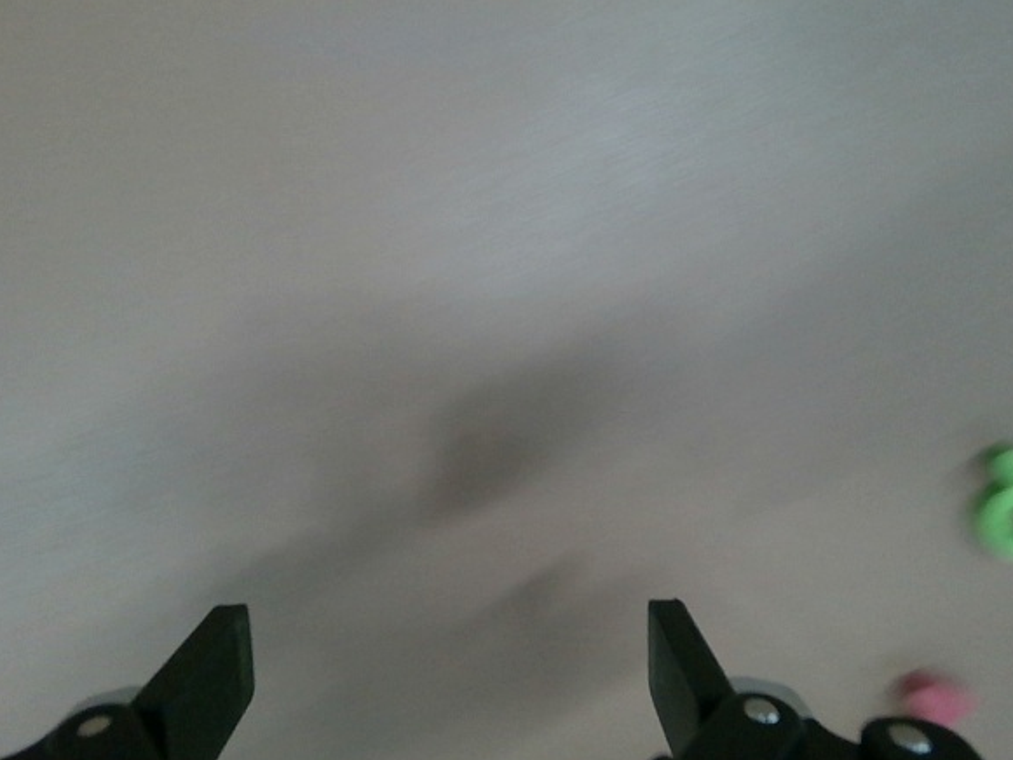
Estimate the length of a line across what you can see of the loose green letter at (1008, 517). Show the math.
Actual size ≈ 3.8 cm
Edge pixels: (1008, 443), (1008, 560)
Apparent size = 560 - 443 = 117 px
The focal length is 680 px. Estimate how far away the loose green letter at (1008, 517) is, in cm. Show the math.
Distance from the camera = focal length · actual size / apparent size = 680 · 3.8 / 117 = 22.1 cm
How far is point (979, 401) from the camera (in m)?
0.209
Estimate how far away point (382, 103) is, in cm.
18.9
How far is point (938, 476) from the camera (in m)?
0.212
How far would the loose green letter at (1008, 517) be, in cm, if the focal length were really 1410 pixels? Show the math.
Distance from the camera = focal length · actual size / apparent size = 1410 · 3.8 / 117 = 45.8 cm
